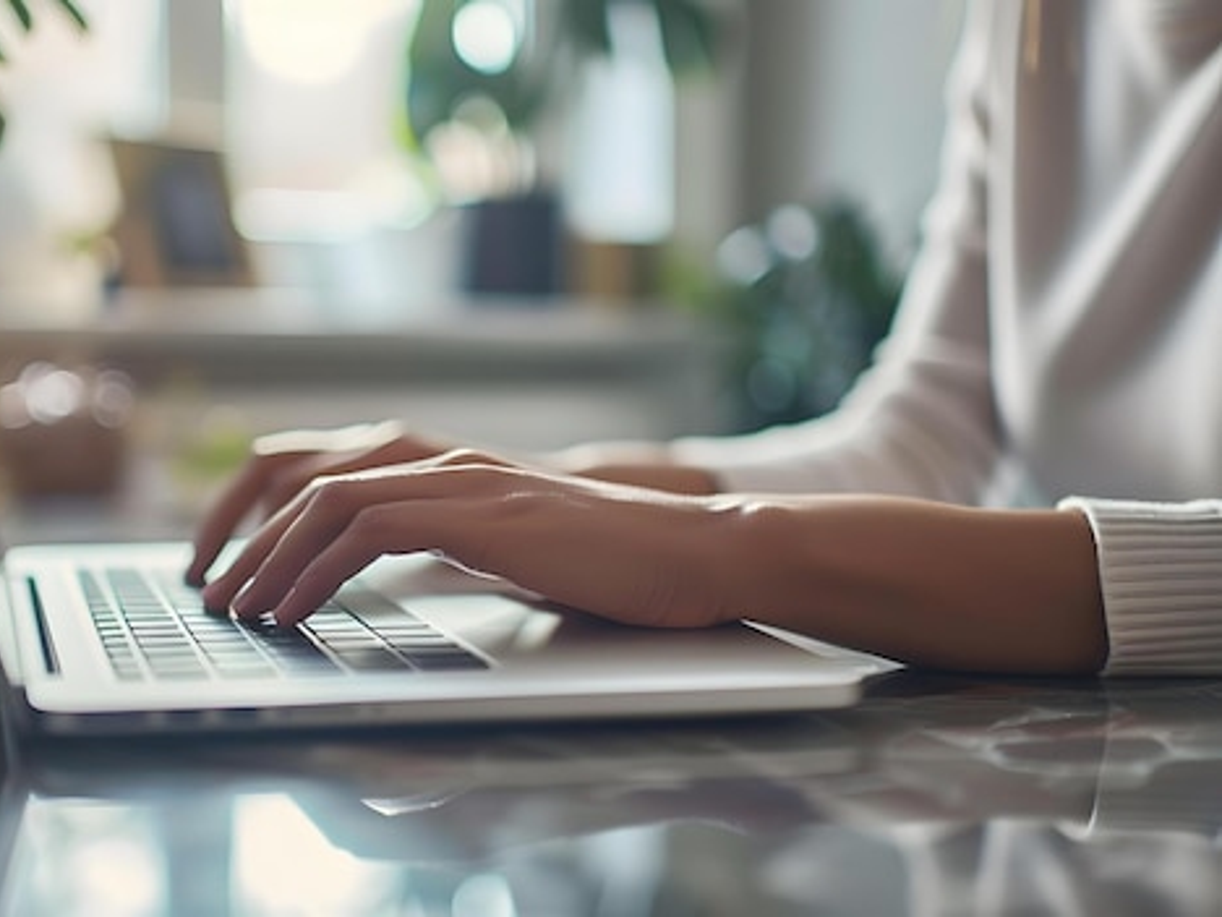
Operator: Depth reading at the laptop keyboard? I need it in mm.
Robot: 847 millimeters
